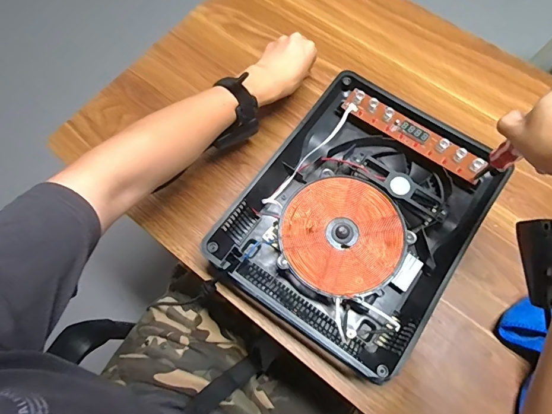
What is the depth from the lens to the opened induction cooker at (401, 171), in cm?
52.6
